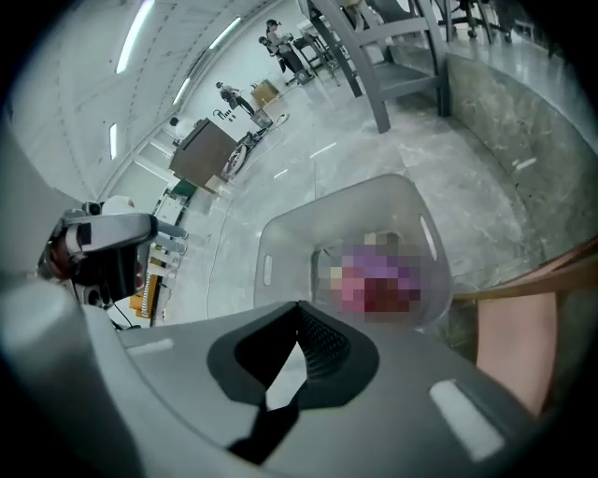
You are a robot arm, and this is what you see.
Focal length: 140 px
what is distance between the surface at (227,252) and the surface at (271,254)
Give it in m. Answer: 0.714
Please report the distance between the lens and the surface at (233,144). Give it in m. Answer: 1.873
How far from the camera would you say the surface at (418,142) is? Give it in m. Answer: 0.427
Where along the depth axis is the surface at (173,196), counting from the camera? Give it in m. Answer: 3.707
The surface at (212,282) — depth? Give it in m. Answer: 0.929
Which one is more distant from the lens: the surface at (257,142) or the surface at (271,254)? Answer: surface at (257,142)
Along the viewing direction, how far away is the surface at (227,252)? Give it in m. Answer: 0.946
